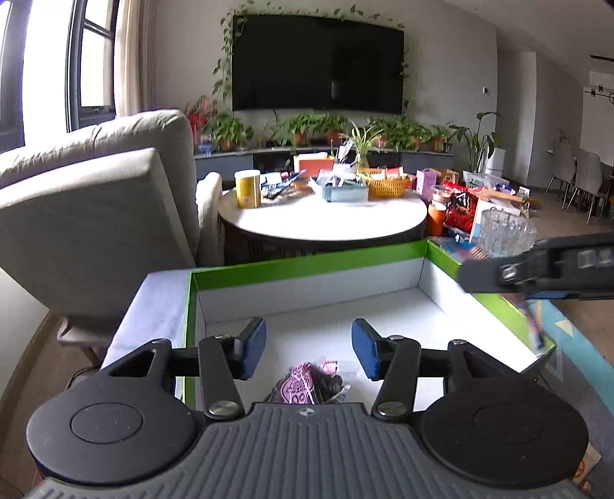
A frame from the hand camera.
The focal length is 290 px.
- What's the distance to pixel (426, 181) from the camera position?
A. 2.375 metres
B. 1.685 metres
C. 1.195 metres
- A. 2.375 metres
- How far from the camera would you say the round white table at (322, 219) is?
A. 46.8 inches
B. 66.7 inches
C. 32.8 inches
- C. 32.8 inches
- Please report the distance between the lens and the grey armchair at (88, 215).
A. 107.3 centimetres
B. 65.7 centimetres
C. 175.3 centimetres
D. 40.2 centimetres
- D. 40.2 centimetres
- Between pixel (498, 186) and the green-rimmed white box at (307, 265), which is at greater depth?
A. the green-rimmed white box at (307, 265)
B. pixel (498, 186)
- B. pixel (498, 186)
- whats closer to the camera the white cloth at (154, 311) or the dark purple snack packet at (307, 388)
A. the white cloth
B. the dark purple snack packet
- B. the dark purple snack packet
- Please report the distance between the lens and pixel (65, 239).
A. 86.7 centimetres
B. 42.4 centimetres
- B. 42.4 centimetres
